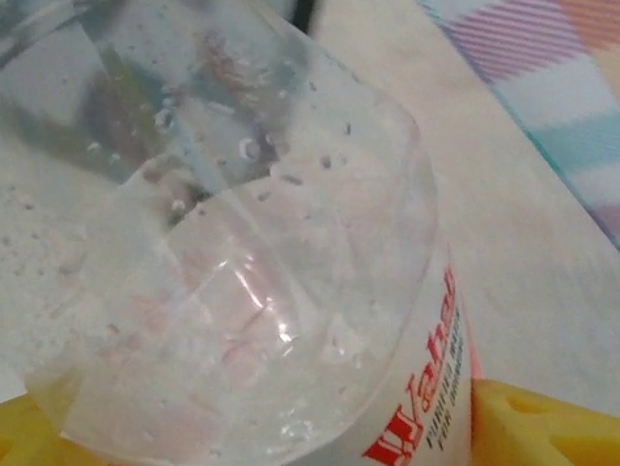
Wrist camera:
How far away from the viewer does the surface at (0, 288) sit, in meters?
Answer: About 0.200 m.
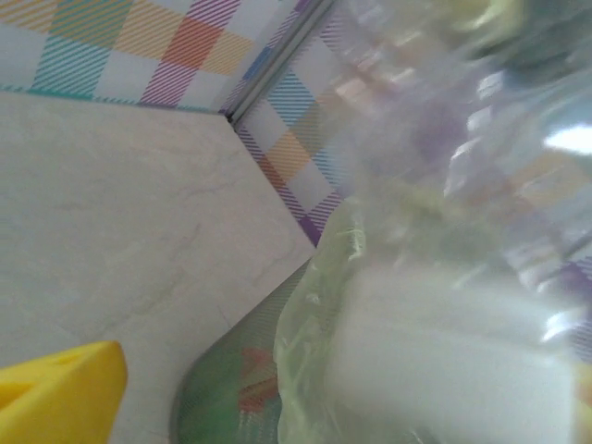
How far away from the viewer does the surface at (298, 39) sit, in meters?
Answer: About 0.734 m.
